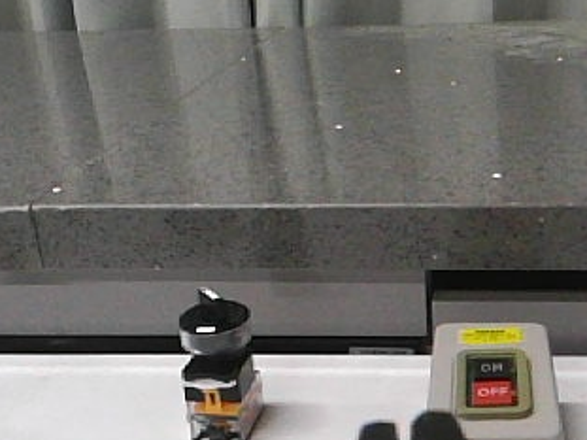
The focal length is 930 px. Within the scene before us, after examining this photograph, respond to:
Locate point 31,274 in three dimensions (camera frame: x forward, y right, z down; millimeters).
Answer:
(574, -154, 33)

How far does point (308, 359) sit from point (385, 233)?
0.095 m

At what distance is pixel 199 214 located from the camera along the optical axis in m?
0.525

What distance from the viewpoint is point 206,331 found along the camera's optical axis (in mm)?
455

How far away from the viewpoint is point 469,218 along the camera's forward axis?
0.494m

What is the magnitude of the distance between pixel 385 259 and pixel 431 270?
4.1 centimetres

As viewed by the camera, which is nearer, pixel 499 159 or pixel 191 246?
pixel 191 246

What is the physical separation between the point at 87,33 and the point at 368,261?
73.9 centimetres

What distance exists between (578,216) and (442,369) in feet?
0.398

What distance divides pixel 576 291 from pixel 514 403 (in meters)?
0.148

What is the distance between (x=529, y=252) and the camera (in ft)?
1.616

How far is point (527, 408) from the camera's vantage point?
381mm

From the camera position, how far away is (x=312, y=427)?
480mm

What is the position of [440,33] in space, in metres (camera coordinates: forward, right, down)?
(1.018, 0.162, -0.206)

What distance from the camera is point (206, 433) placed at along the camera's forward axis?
475 mm

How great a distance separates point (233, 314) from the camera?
468 mm

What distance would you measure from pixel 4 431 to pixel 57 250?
10.4cm

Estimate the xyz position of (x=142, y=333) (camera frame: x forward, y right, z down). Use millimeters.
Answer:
(577, -90, 69)

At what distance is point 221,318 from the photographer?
0.464 meters
